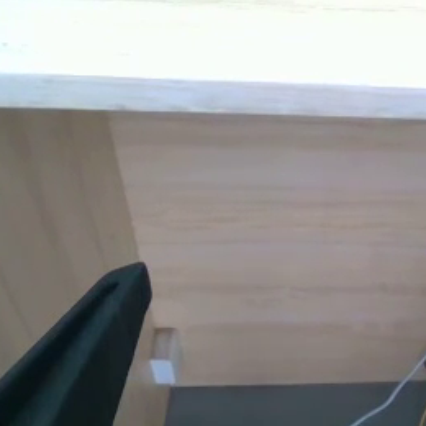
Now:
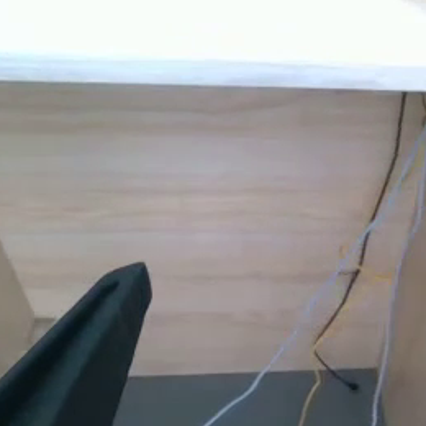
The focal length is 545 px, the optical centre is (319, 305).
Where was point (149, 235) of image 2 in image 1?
[287, 246]
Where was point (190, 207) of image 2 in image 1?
[336, 219]
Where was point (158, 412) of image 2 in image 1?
[270, 423]
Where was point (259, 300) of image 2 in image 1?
[380, 312]
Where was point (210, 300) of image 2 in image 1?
[332, 312]
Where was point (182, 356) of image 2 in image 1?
[290, 366]
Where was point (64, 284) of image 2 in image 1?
[191, 295]
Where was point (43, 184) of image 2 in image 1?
[194, 195]
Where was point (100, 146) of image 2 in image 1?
[261, 158]
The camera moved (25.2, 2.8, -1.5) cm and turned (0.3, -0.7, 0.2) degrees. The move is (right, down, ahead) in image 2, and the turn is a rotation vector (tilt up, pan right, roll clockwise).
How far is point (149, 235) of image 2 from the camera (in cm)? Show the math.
Match in image 1: (287, 246)
Lens distortion: small
With the camera's turn undone = (287, 246) rotated by (-0.3, 0.7, -0.2) degrees = (293, 249)
Shift in x = 293 − 149 = 144 px
Pixels from centre = 293 − 319 = -26 px
Depth = (focal length × move right − pixels from centre × move ahead) / shift = (545 × 25.2 − (-26) × (-1.5)) / 144 = (13734 − 39) / 144 = 13695 / 144 = 95.1 cm
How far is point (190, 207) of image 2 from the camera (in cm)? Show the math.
Match in image 1: (336, 219)
Lens distortion: small
With the camera's turn undone = (336, 219) rotated by (-0.3, 0.7, -0.2) degrees = (342, 222)
Shift in x = 342 − 190 = 152 px
Pixels from centre = 342 − 319 = 23 px
Depth = (focal length × move right − pixels from centre × move ahead) / shift = (545 × 25.2 − 23 × (-1.5)) / 152 = (13734 − (-34.5)) / 152 = 13768.5 / 152 = 90.6 cm
